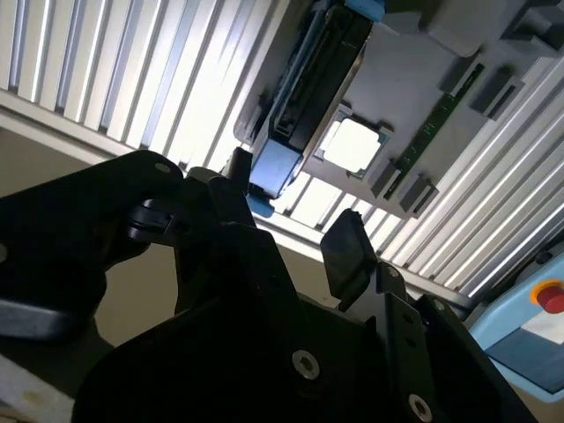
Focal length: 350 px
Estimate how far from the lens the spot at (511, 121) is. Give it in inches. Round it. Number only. 13
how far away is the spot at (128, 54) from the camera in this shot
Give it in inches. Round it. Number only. 12
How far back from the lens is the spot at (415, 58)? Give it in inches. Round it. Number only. 11
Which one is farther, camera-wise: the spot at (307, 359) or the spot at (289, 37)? spot at (289, 37)
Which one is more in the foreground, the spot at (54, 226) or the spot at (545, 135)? spot at (54, 226)
